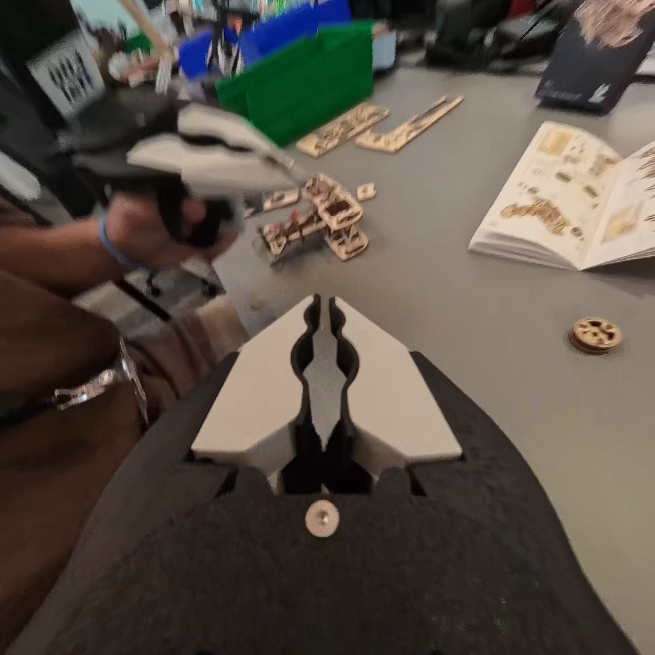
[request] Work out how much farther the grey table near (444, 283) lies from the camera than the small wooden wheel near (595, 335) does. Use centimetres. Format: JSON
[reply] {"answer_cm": 7.1}
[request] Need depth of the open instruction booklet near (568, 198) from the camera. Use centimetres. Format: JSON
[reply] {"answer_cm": 25.4}
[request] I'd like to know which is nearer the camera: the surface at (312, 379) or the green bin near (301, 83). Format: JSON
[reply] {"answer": "surface at (312, 379)"}
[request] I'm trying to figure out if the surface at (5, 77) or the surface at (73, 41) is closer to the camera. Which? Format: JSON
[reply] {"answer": "surface at (73, 41)"}
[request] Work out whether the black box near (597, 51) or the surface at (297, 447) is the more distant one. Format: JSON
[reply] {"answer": "black box near (597, 51)"}
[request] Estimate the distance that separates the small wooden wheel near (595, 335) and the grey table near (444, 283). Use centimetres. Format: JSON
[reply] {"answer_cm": 11.5}
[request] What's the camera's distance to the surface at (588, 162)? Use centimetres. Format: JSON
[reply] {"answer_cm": 27.1}
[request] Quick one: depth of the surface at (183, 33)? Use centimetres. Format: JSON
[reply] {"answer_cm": 178.0}
